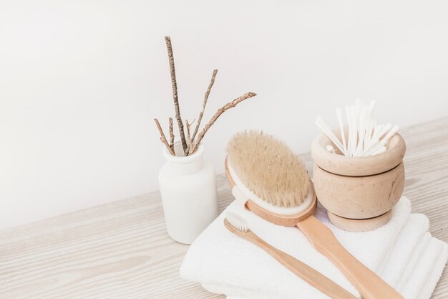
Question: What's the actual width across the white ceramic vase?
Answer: 6.5 cm.

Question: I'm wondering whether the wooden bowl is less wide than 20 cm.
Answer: Yes.

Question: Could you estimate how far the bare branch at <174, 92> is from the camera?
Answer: 89.4 cm.

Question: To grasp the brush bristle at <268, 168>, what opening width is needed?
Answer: 6.6 cm.

